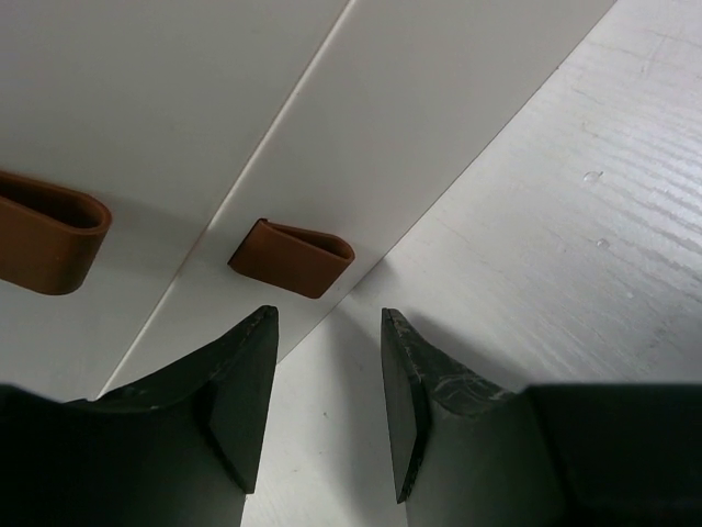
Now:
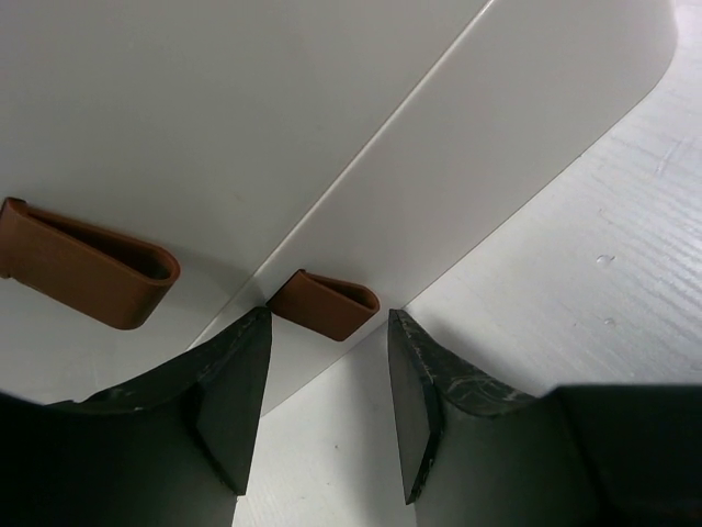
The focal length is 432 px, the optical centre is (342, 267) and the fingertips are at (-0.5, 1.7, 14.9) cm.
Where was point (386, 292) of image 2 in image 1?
[361, 241]
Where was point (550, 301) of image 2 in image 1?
[536, 229]
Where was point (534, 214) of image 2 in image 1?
[513, 138]
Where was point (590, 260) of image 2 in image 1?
[577, 179]
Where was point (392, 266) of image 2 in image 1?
[363, 210]
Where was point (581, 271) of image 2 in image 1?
[568, 193]
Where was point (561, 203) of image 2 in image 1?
[540, 122]
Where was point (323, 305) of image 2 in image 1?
[292, 257]
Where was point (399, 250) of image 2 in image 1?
[370, 191]
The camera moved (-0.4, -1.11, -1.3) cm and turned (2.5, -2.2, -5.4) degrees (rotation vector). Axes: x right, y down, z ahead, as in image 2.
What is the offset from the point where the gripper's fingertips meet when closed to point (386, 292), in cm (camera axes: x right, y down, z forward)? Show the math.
In image 1: (361, 241)
Lens distortion: small
Without the rotation = (361, 241) rotated by (-2.5, 2.2, 5.4) degrees = (379, 262)
Shift in y = 262 - 292 = -30 px
Pixels from centre = 262 - 267 = -5 px
Depth = (focal length × move down - pixels from centre × move ahead) / shift = (432 × (-1.11) - (-5) × (-1.3)) / (-30) = (-479.52 - 6.5) / (-30) = -486.02 / (-30) = 16.2 cm
Right of the camera = (x - centre x) × depth / focal length = (386 - 342) × 16.2 / 432 = 1.6 cm
Down from the camera = (y - centre y) × depth / focal length = (292 - 267) × 16.2 / 432 = 0.9 cm
Offset = (right, down, depth) - fingertips = (1.6, 0.9, 16.2) - (-0.5, 1.7, 14.9) = (2.1, -0.8, 1.3) cm
Is that point where the fingertips would close? maybe
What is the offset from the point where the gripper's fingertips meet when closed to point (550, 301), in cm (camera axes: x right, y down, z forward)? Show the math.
In image 1: (536, 229)
Lens distortion: small
Without the rotation = (536, 229) rotated by (-2.5, 2.2, 5.4) degrees = (558, 267)
Shift in y = 267 - 301 = -34 px
Pixels from centre = 267 - 267 = 0 px
Depth = (focal length × move down - pixels from centre × move ahead) / shift = (432 × (-1.11) - 0 × (-1.3)) / (-34) = (-479.52 - 0) / (-34) = -479.52 / (-34) = 14.1 cm
Right of the camera = (x - centre x) × depth / focal length = (550 - 342) × 14.1 / 432 = 6.8 cm
Down from the camera = (y - centre y) × depth / focal length = (301 - 267) × 14.1 / 432 = 1.1 cm
Offset = (right, down, depth) - fingertips = (6.8, 1.1, 14.1) - (-0.5, 1.7, 14.9) = (7.3, -0.6, -0.8) cm
Is that point where the fingertips would close? no
